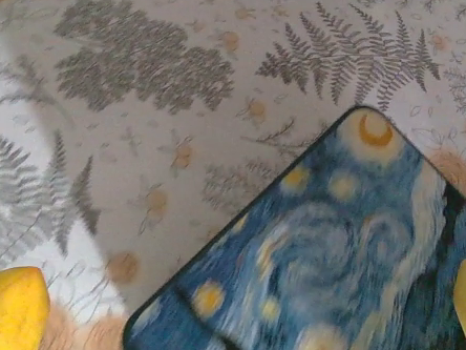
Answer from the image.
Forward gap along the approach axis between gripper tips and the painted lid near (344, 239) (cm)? 9 cm.
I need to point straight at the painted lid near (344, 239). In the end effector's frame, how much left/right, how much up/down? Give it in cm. Right: 5 cm, then down: 6 cm.
